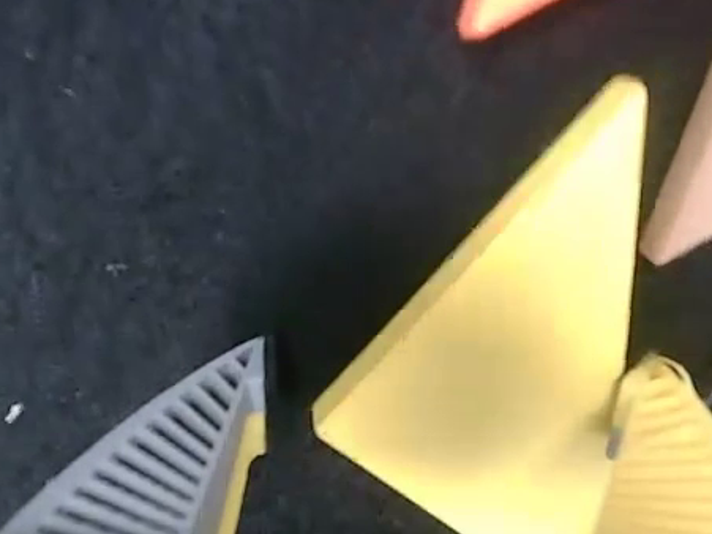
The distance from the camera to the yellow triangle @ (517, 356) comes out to 113 mm.
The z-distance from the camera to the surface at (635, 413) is 108 mm.
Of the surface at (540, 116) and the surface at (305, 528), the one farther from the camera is the surface at (305, 528).
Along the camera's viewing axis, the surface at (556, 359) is 114 mm out.
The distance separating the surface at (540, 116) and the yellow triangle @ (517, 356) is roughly 36 mm.
